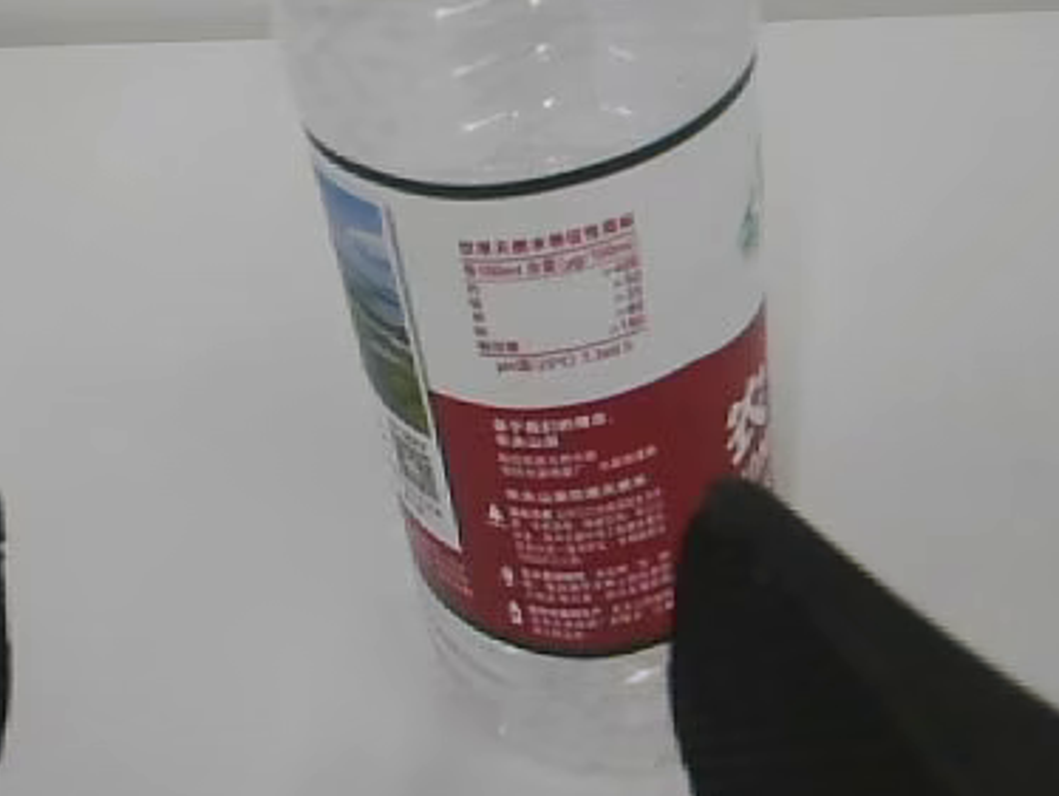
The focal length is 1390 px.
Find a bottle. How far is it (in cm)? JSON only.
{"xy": [516, 1], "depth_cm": 16.3}
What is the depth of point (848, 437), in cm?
28.8
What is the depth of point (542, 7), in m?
0.163
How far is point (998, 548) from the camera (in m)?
0.259
